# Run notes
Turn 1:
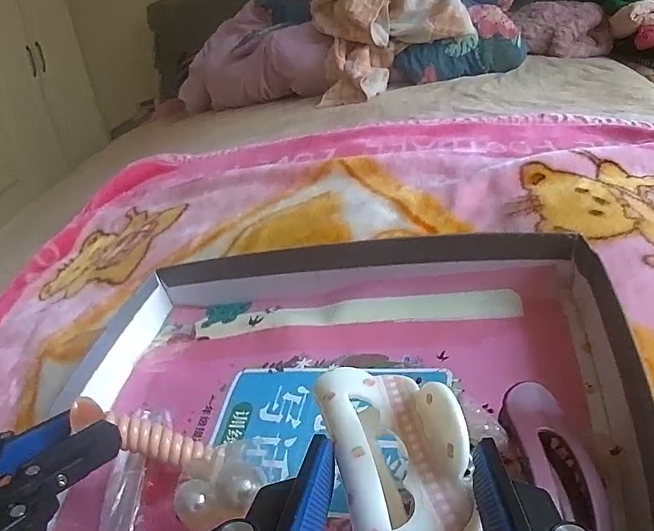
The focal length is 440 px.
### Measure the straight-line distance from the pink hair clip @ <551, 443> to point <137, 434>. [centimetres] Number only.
17.8

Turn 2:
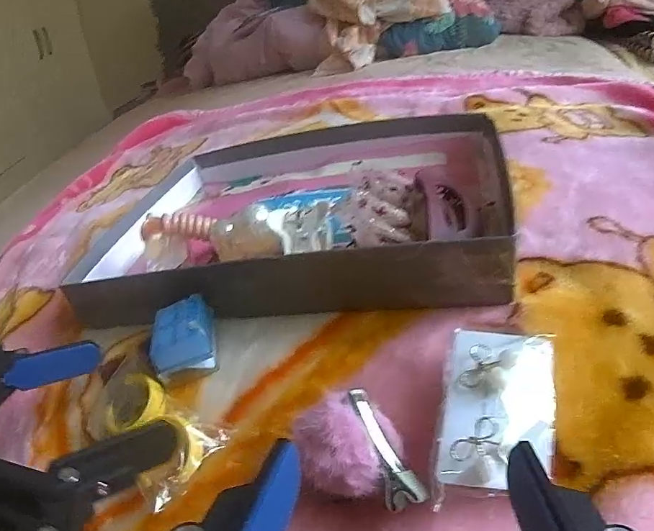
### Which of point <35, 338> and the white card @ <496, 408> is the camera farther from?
point <35, 338>

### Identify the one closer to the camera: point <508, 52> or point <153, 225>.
point <153, 225>

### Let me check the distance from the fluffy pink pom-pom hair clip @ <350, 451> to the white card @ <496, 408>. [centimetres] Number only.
5.4

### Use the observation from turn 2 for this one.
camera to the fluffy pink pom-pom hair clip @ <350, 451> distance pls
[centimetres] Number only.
13.6

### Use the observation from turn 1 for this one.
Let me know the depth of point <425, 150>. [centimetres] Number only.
51.0

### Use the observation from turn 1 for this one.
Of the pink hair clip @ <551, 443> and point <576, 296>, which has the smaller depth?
pink hair clip @ <551, 443>

